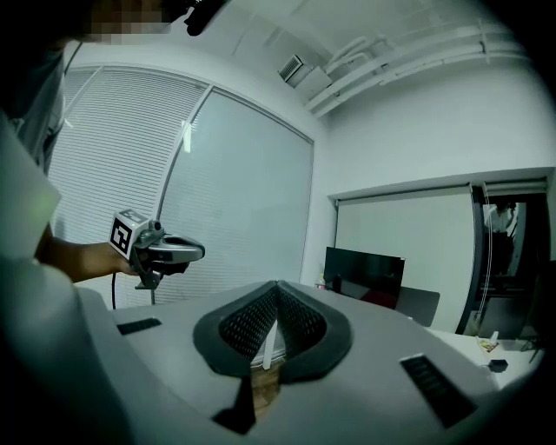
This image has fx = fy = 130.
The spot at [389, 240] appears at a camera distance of 93.9 cm.
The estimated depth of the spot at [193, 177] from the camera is 74.8 cm.
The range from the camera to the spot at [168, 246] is 19.9 cm.
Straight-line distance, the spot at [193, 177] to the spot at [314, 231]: 115.1 cm.
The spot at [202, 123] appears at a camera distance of 76.8 cm.
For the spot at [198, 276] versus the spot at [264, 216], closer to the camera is the spot at [198, 276].
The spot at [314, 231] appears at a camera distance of 130.4 cm.
